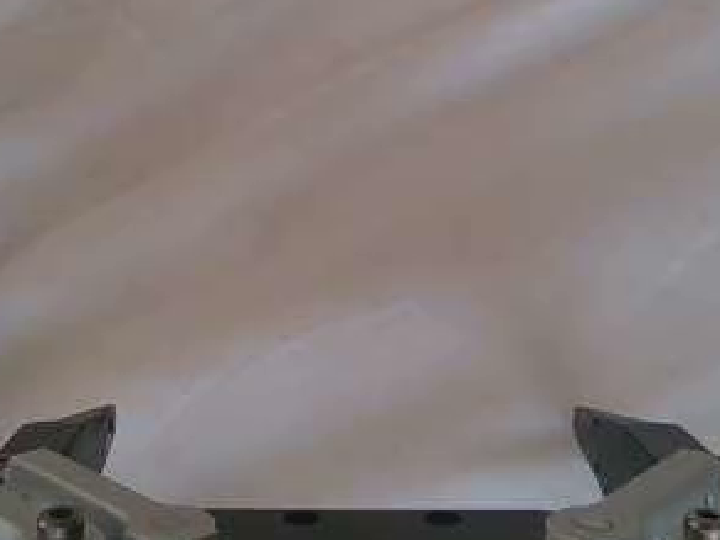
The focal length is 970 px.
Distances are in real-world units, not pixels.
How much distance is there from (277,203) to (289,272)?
0.089 ft

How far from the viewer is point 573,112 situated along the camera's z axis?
29.3 cm

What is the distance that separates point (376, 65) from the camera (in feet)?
1.046

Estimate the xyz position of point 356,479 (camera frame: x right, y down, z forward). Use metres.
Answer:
(-0.001, 0.048, 0.226)

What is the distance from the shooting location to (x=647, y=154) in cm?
27.7

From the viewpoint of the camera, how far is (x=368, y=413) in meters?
0.235

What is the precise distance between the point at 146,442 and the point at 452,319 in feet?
0.268

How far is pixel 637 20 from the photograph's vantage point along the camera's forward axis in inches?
12.74

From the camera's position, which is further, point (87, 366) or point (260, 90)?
point (260, 90)

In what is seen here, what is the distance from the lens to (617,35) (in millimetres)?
319

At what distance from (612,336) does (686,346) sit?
0.67 inches

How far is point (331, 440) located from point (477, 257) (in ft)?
0.209

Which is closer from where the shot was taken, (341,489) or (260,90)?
(341,489)

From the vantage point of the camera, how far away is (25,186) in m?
0.301

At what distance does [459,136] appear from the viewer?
0.953 feet

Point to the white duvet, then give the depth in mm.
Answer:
(509, 99), 300 mm

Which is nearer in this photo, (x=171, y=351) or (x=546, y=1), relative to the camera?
(x=171, y=351)

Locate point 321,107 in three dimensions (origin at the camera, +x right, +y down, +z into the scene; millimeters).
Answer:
(-13, -52, 308)
